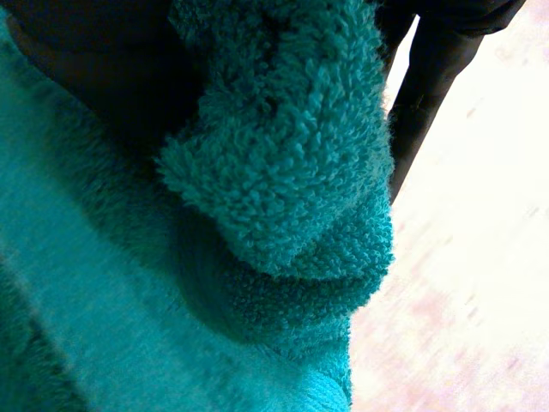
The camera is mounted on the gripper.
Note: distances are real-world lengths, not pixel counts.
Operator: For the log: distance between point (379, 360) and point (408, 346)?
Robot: 5.1 centimeters
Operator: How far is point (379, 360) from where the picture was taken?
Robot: 47.0 centimeters
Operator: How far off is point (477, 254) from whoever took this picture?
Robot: 55.3 centimeters
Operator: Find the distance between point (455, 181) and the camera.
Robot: 57.7 centimeters
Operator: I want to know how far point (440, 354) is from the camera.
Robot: 49.5 centimeters
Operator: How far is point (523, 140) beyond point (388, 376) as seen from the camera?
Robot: 16.9 centimeters
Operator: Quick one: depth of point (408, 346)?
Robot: 48.6 centimeters
